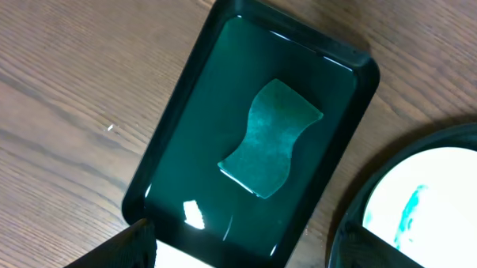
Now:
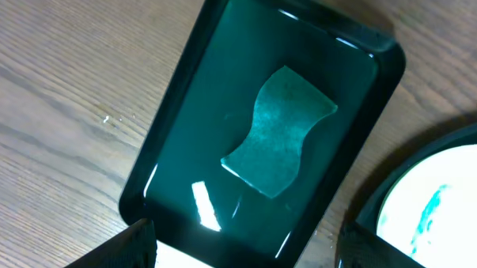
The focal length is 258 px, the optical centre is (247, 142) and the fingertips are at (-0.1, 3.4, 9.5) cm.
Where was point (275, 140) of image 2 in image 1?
[268, 145]
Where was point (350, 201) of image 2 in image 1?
[338, 202]
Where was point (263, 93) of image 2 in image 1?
[256, 102]
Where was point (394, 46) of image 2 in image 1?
[369, 61]
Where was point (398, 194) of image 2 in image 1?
[379, 194]
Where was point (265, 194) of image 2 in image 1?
[258, 195]
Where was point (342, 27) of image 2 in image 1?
[326, 46]
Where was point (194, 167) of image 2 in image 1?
[193, 170]
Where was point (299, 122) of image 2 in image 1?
[289, 128]
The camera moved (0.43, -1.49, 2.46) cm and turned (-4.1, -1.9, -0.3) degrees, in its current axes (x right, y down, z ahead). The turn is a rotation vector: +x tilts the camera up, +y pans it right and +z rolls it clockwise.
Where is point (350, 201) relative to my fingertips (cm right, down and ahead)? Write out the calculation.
Match in image 1: (338, 202)
Lens distortion: small
Corrected for the turn = (338, 202) rotated by (4.1, 1.9, 0.3) degrees = (346, 184)
Parallax in y = 184 − 201 = -17 px
Pixels from centre = 184 − 142 = 42 px
Depth = (focal length × move down − pixels from centre × move ahead) ÷ parallax = (258 × (-1.49) − 42 × 2.46) ÷ (-17) = (-384.42 − 103.32) ÷ (-17) = -487.74 ÷ (-17) = 28.7 cm
Right of the camera = (x − centre x) × depth ÷ focal length = (350 − 247) × 28.7 ÷ 258 = 11.5 cm
Down from the camera = (y − centre y) × depth ÷ focal length = (201 − 142) × 28.7 ÷ 258 = 6.6 cm
From the fingertips = (right, down, depth) − fingertips = (11.5, 6.6, 28.7) − (-0.1, 3.4, 9.5) = (11.6, 3.2, 19.2) cm
Between the fingers? no
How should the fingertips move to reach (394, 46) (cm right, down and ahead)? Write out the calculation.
Match in image 1: (369, 61)
Lens distortion: small, but the point shifts too little to triangulate reliably
Estimated depth ≈ 22.5 cm
Right of the camera ≈ 13.0 cm
Down from the camera ≈ -8.6 cm
From the fingertips = (right, down, depth) − fingertips = (13.0, -8.6, 22.5) − (-0.1, 3.4, 9.5) = (13.1, -12.0, 13.0) cm
Between the fingers? no
